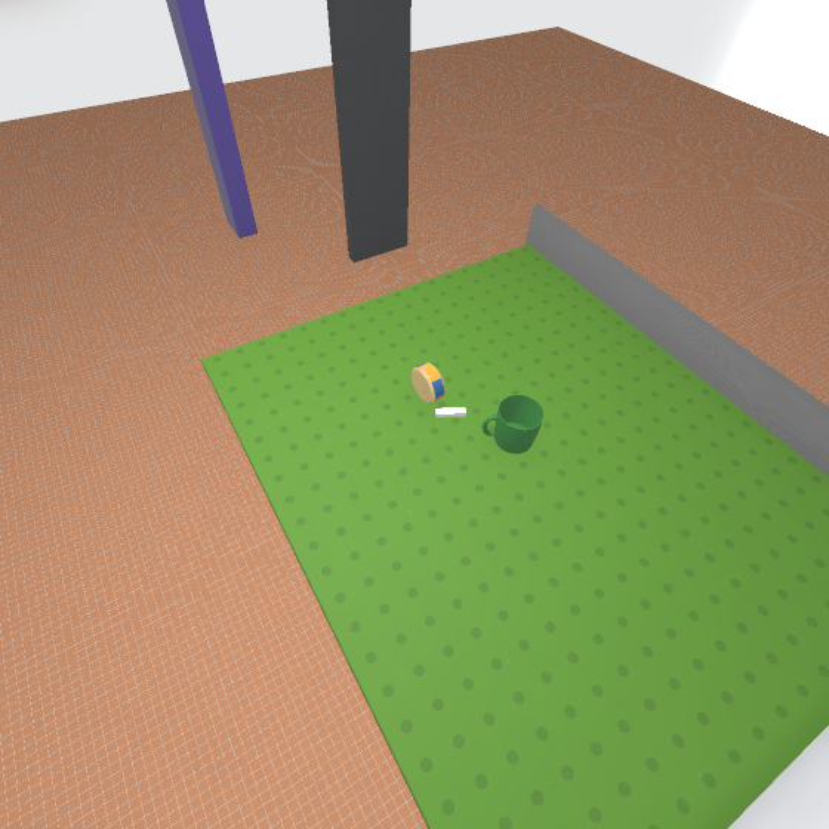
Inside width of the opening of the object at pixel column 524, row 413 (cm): 8.6 cm
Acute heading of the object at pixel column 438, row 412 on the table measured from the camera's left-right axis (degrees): 3°
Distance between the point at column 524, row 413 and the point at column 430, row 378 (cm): 21.0 cm
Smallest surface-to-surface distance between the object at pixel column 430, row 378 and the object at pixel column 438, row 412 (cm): 1.4 cm
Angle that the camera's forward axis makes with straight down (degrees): 39°
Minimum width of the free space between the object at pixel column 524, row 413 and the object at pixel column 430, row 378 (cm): 11.5 cm
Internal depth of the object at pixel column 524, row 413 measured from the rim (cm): 8.3 cm
